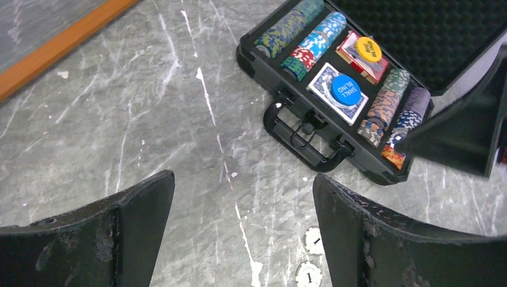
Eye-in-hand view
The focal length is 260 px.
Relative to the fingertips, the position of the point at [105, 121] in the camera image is higher.
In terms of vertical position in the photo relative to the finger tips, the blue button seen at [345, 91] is further up.
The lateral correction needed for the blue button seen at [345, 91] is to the right.
